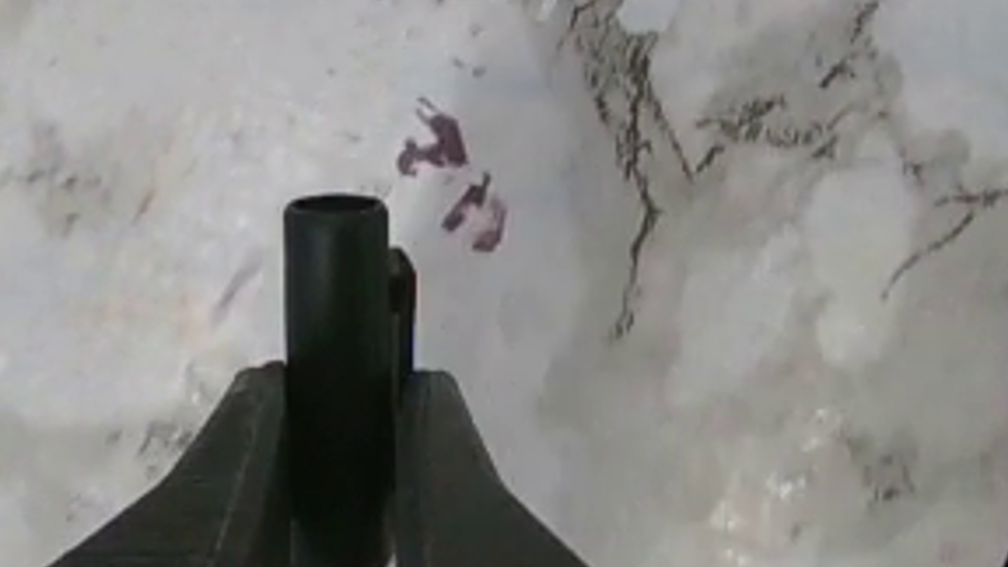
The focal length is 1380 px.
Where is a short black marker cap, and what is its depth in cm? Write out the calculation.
Pixel: (337, 292)
Edge pixels: (286, 391), (401, 393)
Span in the image = √((401 - 286)² + (393 - 391)²) = 115 px
Real span ≈ 1.2 cm
Distance from the camera = focal length × real span / span in the image = 1380 × 1.2 / 115 = 14.4 cm
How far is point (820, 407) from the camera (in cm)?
18.6
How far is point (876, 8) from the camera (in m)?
0.176
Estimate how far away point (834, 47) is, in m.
0.178
